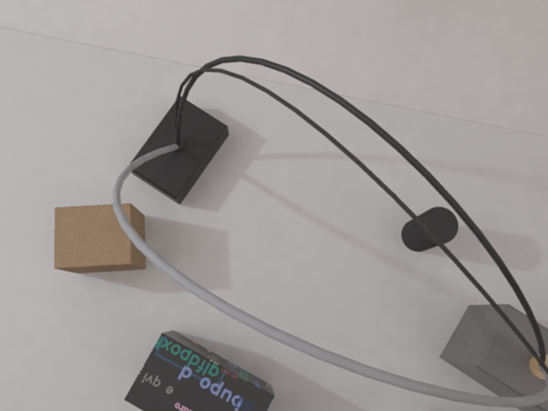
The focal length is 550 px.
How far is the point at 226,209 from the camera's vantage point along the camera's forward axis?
633mm

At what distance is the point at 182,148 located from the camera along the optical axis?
60.5 cm

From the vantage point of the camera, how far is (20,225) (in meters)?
0.621

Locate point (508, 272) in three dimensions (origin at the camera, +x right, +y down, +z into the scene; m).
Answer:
(0.162, 0.047, 0.382)

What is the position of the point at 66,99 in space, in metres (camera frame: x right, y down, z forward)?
(-0.243, -0.124, 0.651)

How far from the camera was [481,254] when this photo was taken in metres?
0.633

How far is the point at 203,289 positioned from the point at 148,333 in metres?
0.330

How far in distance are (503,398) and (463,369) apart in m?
0.273

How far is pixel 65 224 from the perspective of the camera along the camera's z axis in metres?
0.549

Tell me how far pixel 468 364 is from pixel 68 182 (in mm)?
467

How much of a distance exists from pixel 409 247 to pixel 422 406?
0.569 feet

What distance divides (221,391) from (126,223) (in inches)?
9.22

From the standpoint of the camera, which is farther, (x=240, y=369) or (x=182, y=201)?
(x=182, y=201)

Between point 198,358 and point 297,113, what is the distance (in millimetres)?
270

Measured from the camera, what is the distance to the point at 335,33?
4.985 ft

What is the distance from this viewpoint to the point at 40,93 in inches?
25.63

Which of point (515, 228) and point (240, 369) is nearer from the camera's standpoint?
point (240, 369)

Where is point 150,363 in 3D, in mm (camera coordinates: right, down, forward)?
(-116, 150, 523)

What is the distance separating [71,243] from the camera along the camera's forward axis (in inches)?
21.50

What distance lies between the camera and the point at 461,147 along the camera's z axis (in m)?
0.656
